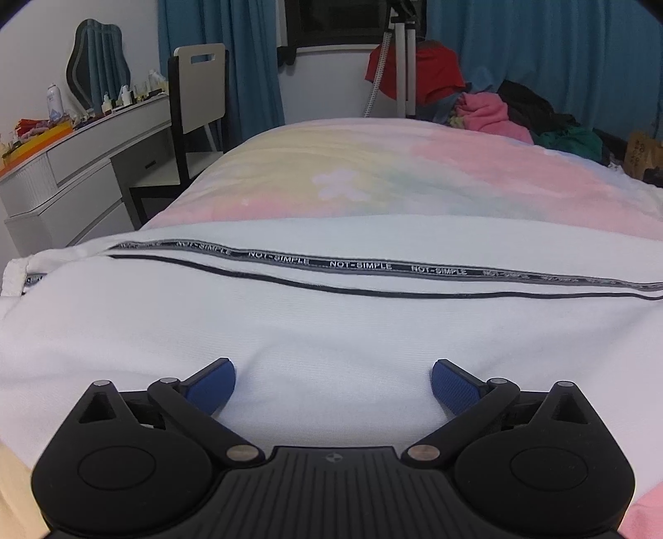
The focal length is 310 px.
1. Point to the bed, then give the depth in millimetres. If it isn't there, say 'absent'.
(372, 174), 375 mm
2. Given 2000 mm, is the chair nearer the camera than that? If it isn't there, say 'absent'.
Yes.
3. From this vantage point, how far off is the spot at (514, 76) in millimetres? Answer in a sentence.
That's 1139 mm.
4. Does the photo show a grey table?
Yes.
